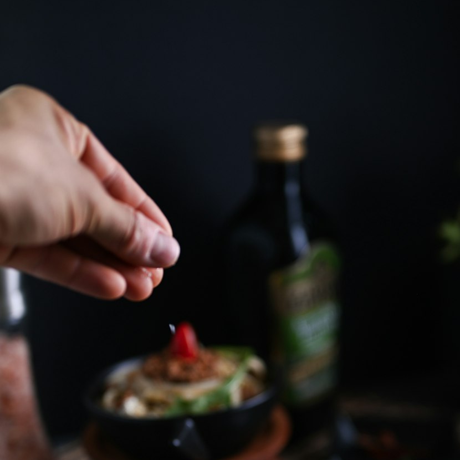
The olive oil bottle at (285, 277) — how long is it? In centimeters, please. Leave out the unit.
25.8
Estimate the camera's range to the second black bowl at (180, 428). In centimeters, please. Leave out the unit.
84.8
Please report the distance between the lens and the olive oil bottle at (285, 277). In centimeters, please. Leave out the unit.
101.8
